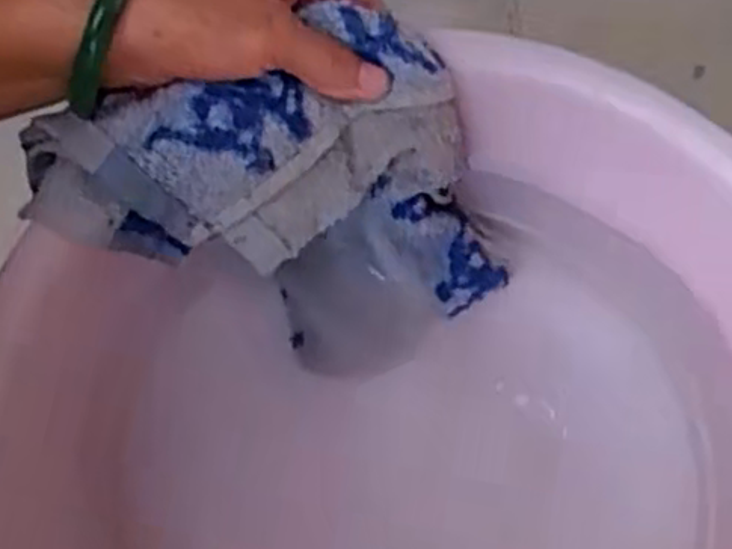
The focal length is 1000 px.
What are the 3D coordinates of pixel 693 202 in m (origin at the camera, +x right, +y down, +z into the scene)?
(0.147, -0.032, 0.453)

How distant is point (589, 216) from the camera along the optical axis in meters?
0.491

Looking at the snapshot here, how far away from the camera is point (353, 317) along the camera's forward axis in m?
0.496

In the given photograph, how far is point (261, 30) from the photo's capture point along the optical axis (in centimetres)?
37.5

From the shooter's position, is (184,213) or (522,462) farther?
(522,462)

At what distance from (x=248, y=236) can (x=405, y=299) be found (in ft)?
0.337

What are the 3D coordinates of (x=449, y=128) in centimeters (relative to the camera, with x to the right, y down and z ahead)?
(3.7, -6.5, 44.4)

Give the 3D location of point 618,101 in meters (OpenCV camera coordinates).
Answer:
(0.113, -0.078, 0.449)

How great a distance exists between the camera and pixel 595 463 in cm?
50.3

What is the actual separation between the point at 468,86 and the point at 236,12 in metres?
0.139

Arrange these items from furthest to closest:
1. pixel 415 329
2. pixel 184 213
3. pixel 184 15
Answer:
pixel 415 329 > pixel 184 213 > pixel 184 15

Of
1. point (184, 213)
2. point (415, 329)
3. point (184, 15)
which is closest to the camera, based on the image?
point (184, 15)

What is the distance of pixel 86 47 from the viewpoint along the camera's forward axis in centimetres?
39.0

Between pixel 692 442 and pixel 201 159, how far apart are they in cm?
26.4

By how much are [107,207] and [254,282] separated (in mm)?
128

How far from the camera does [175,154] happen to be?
40.1cm

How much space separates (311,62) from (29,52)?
0.111 metres

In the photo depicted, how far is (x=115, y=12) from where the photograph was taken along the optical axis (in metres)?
0.385

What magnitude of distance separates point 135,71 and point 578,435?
0.921ft

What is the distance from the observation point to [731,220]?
0.444 m

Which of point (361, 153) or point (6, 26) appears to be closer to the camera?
point (6, 26)

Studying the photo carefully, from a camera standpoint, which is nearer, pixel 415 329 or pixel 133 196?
pixel 133 196

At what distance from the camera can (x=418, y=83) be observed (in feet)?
1.394
